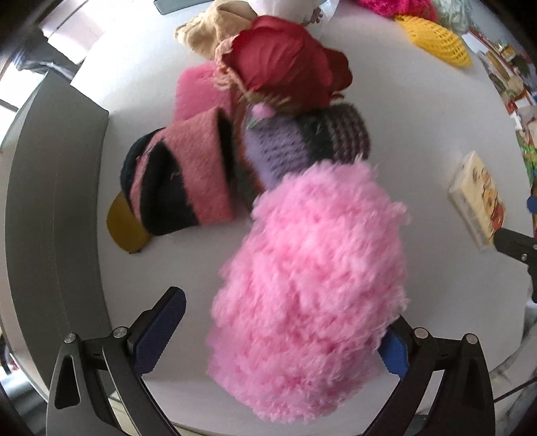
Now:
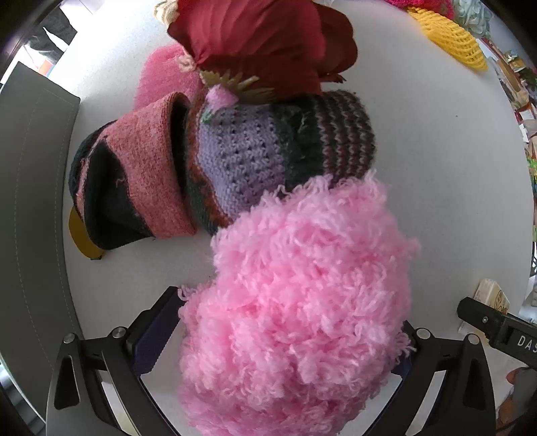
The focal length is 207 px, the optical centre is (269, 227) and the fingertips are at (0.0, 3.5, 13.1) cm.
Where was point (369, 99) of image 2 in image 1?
[365, 104]
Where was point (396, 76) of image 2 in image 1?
[388, 83]
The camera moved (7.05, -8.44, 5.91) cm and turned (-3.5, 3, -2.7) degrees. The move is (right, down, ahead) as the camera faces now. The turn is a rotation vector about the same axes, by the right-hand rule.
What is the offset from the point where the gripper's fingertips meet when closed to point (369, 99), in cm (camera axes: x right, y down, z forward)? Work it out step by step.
Match in image 1: (365, 104)
Lens distortion: too large to triangulate
Depth by eye ≈ 15.0 cm
Right of the camera ≈ 9.5 cm
Down from the camera ≈ -12.1 cm
From the fingertips = (right, down, depth) - fingertips = (9.5, -12.1, 15.0) - (0.0, 3.5, 13.1) = (9.5, -15.6, 1.9) cm
Between the fingers? no
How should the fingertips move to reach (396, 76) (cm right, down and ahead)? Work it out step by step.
Match in image 1: (388, 83)
Lens distortion: too large to triangulate
Depth by eye ≈ 14.8 cm
Right of the camera ≈ 13.9 cm
Down from the camera ≈ -16.6 cm
From the fingertips = (right, down, depth) - fingertips = (13.9, -16.6, 14.8) - (0.0, 3.5, 13.1) = (13.9, -20.1, 1.7) cm
Between the fingers? no
